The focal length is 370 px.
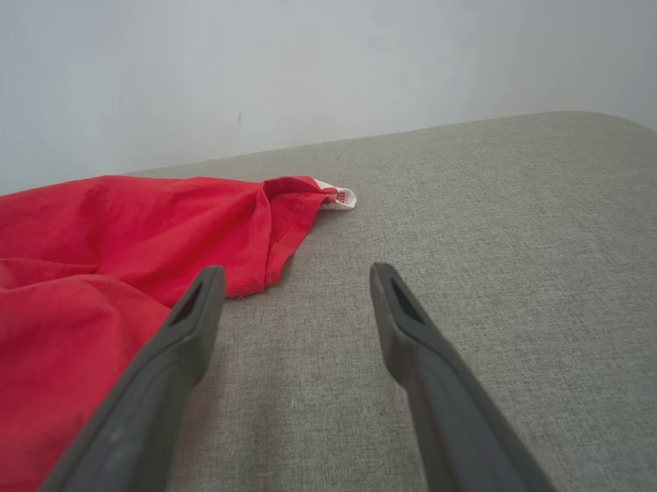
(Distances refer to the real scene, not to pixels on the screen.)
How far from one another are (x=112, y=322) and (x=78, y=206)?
13.6cm

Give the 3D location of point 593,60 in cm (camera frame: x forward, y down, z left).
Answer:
(50.2, -25.4, -36.4)

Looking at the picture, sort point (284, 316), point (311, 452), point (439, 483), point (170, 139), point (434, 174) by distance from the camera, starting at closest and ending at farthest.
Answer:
1. point (439, 483)
2. point (311, 452)
3. point (284, 316)
4. point (434, 174)
5. point (170, 139)

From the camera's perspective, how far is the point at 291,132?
54.8 cm

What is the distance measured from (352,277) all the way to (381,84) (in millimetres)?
394

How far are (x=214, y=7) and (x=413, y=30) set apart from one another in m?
0.259

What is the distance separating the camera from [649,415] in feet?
0.471

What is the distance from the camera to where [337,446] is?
5.81 inches

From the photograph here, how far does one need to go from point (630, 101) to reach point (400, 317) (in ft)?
2.162

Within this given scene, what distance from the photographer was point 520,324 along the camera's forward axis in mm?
180

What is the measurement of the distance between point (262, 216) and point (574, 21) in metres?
0.515

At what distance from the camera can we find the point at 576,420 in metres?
0.146

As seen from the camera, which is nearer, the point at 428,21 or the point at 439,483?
the point at 439,483

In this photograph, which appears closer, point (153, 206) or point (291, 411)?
point (291, 411)

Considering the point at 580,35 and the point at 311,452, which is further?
the point at 580,35

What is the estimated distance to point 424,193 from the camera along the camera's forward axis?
27.4cm

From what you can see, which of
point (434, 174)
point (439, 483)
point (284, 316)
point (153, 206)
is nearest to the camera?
point (439, 483)

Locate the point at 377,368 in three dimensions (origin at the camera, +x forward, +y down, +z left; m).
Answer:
(0.169, 0.056, -0.022)

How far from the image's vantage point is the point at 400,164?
320mm

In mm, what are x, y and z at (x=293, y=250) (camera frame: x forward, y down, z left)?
(232, 3, 22)

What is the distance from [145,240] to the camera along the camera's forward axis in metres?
0.236

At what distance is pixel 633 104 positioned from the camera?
1.771 ft

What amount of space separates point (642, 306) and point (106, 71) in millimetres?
614
